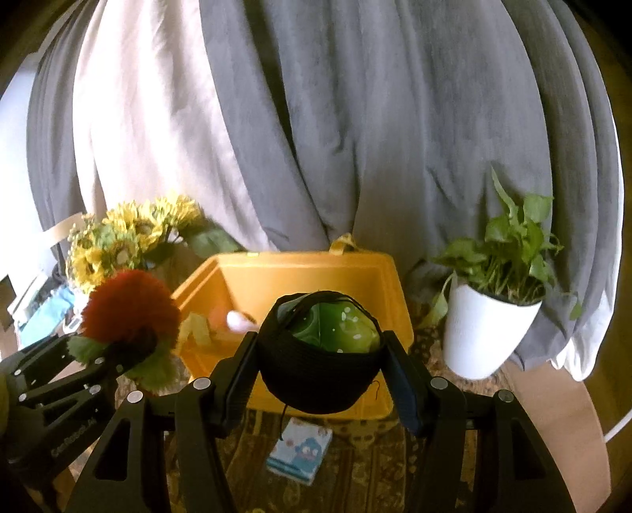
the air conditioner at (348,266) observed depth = Can't see any air conditioner.
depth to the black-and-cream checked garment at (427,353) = Can't see any black-and-cream checked garment.
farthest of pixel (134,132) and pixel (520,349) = Pixel (134,132).
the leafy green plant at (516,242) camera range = 19 cm.
